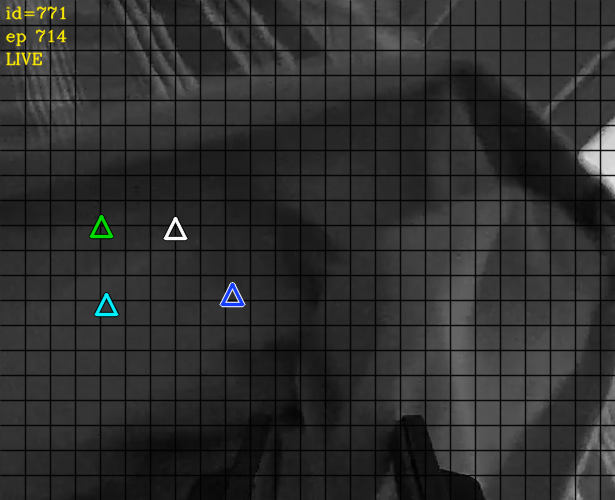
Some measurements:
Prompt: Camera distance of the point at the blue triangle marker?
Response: ~0.174 metres.

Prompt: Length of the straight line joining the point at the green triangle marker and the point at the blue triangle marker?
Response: ~0.050 metres.

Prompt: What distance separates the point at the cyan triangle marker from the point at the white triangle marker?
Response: ~0.037 metres.

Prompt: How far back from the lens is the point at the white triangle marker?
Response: ~0.177 metres.

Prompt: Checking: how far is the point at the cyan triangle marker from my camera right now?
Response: ~0.156 metres.

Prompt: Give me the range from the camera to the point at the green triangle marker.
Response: ~0.167 metres.

